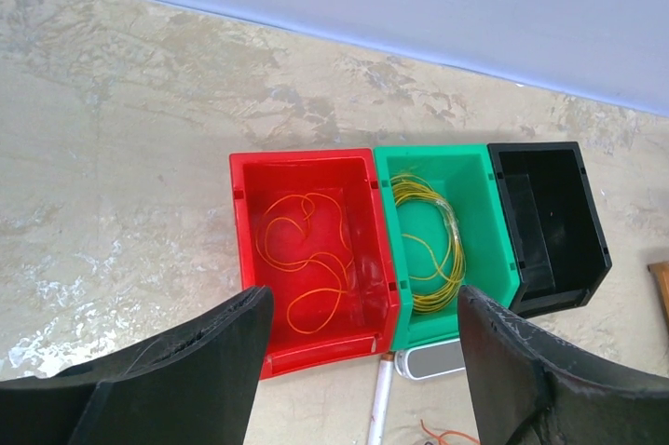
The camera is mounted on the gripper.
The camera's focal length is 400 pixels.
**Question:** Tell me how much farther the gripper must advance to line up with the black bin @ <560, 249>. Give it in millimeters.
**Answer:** 216

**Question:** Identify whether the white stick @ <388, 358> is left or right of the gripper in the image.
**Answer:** right

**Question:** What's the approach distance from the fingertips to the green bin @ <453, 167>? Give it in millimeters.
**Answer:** 244

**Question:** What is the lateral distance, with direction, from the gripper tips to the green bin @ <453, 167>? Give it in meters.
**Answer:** 0.079 right

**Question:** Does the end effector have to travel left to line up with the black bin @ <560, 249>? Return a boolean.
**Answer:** False

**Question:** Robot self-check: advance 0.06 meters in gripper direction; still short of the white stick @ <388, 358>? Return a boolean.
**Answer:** True

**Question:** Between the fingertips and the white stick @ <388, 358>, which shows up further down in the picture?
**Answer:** The white stick @ <388, 358>

